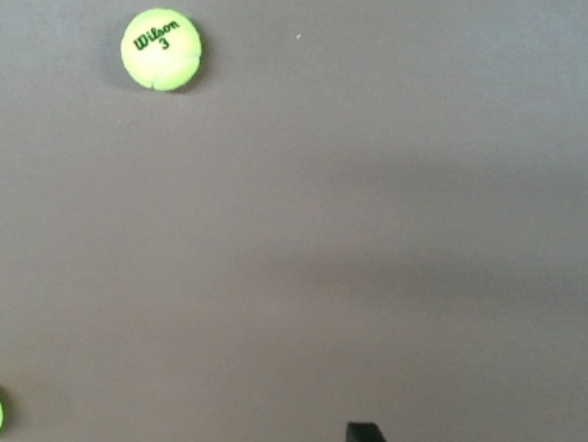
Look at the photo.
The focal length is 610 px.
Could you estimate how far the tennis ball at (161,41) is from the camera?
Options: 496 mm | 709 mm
496 mm

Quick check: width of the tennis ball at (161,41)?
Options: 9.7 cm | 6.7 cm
6.7 cm

